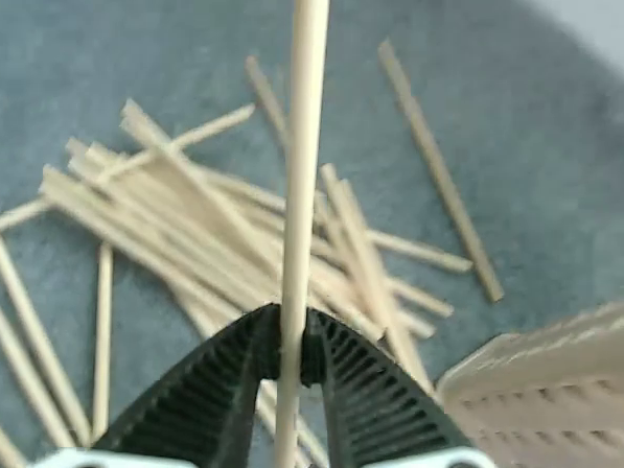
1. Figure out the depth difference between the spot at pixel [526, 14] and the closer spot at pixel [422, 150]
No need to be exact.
7 cm
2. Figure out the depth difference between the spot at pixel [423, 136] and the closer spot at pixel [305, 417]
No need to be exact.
9 cm
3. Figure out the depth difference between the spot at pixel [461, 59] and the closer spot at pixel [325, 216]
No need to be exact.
8 cm
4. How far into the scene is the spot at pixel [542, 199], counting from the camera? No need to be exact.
33 cm
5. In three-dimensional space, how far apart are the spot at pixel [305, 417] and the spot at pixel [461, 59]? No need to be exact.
29 cm
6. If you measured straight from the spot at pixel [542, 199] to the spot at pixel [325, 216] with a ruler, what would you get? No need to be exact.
16 cm
